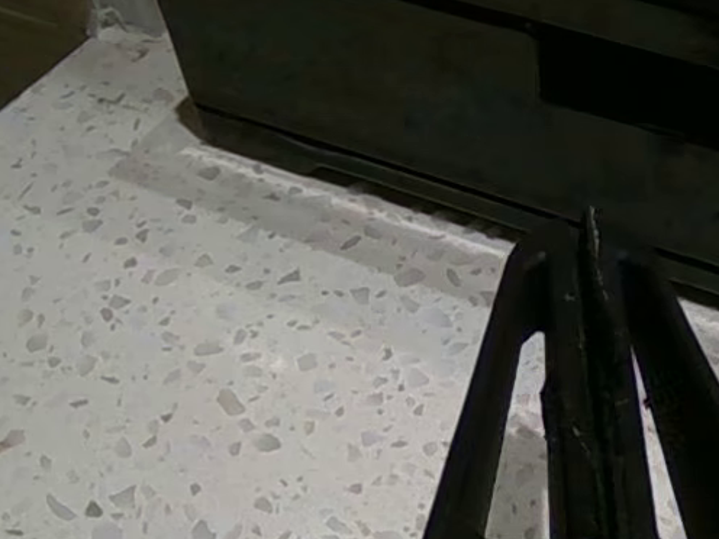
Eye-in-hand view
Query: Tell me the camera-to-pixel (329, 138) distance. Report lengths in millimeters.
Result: 208 millimeters
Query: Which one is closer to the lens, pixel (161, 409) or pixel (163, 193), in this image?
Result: pixel (161, 409)
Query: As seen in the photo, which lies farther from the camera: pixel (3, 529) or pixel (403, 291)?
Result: pixel (403, 291)
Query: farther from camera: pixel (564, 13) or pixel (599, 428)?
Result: pixel (564, 13)
